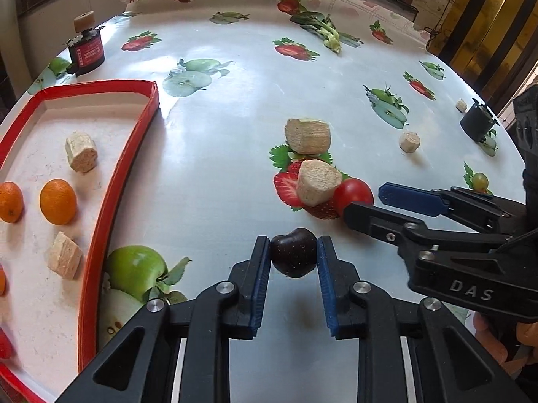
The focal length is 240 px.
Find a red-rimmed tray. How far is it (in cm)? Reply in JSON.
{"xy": [121, 169], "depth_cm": 13.7}
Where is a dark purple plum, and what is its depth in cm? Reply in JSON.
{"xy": [293, 251], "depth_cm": 12.0}
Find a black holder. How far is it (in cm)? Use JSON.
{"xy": [477, 121], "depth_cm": 32.6}
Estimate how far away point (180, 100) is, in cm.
22.0
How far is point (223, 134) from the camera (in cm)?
20.6
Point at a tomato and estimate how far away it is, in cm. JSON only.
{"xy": [353, 194], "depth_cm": 16.8}
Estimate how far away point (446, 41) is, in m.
1.06
